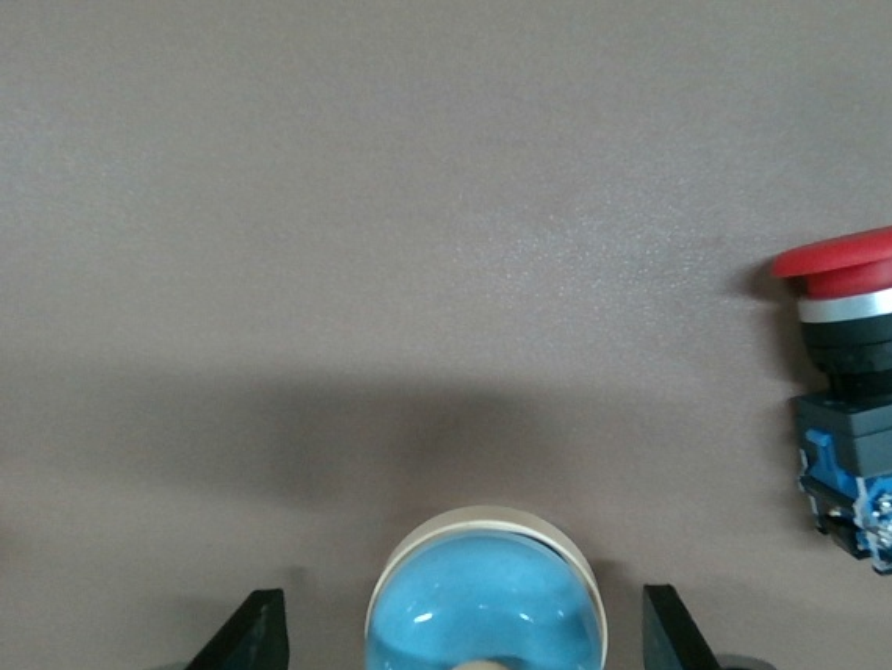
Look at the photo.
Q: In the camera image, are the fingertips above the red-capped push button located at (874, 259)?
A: no
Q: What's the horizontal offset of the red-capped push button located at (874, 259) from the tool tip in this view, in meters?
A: right by 0.089 meters
